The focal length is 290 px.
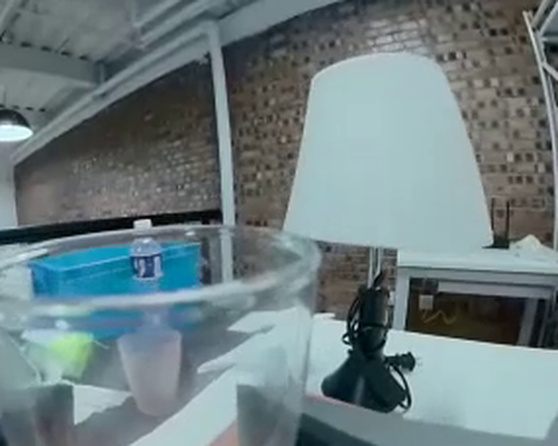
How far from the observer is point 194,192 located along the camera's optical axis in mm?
2707

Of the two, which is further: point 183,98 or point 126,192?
point 126,192

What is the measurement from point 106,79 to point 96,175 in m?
1.313

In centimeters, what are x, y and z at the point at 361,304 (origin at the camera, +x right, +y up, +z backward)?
(9.8, -9.1, -35.5)

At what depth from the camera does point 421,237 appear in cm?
25.1

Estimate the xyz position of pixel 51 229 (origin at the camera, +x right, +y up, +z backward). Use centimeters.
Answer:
(-105.0, -1.9, -110.4)

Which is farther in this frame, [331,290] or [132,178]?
[132,178]

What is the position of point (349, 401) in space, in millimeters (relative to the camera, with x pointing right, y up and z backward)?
(96, -205, -333)

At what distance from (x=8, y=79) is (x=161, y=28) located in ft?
8.200

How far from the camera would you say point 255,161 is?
245.7 cm

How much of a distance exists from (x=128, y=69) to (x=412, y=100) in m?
3.425

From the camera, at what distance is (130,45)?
2.928 meters

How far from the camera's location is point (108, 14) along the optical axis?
2246 millimetres

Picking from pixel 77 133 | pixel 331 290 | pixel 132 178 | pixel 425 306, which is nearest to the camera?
pixel 425 306

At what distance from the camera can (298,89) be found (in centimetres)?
225.8

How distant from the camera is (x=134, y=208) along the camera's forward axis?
3.058 meters

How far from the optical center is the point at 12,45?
2.090 metres

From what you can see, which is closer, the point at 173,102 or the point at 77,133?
the point at 173,102

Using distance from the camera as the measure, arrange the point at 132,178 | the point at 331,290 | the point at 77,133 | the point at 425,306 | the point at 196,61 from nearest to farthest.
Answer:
the point at 425,306
the point at 331,290
the point at 196,61
the point at 132,178
the point at 77,133

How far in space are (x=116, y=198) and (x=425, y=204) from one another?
11.701ft

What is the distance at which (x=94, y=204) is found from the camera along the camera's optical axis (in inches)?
132.63

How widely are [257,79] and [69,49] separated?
2.410 metres

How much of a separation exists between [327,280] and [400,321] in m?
0.989
